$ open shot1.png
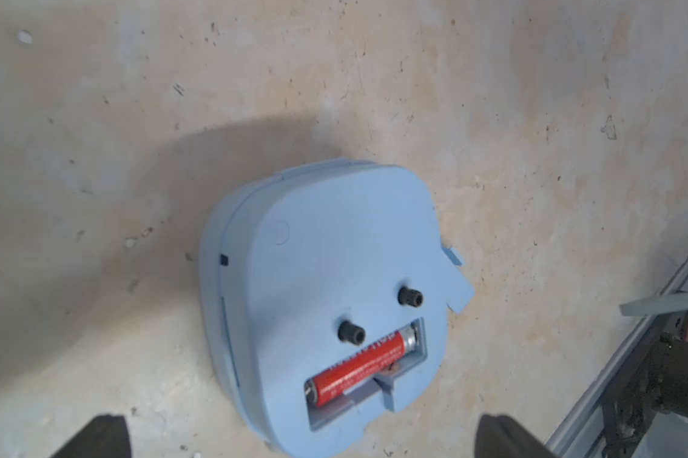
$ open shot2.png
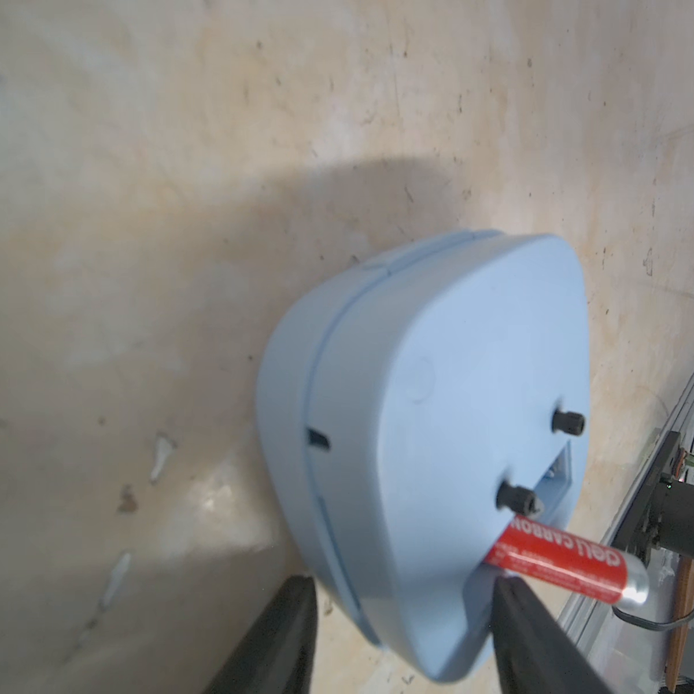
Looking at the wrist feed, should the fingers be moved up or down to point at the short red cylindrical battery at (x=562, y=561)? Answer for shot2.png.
up
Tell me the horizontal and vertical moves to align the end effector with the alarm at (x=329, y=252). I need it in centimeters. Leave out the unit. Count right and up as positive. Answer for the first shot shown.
(+1.4, +1.2)
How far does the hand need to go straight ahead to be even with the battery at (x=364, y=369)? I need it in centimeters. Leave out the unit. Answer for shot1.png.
4.0
